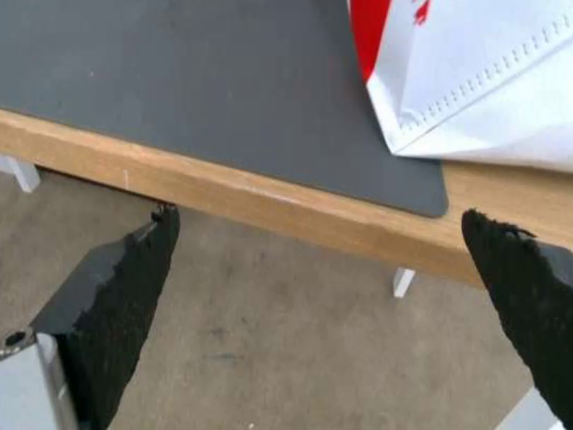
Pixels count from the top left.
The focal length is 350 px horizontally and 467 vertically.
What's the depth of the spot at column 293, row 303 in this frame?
Approximately 105.3 centimeters
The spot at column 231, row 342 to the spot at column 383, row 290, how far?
Approximately 49.9 centimeters
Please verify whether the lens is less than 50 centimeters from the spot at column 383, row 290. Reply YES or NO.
NO
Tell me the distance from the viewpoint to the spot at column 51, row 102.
Approximately 23.4 centimeters
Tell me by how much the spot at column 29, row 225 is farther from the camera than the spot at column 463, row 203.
Approximately 87.2 centimeters
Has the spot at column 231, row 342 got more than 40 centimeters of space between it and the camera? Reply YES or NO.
YES
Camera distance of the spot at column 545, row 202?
Approximately 21.7 centimeters
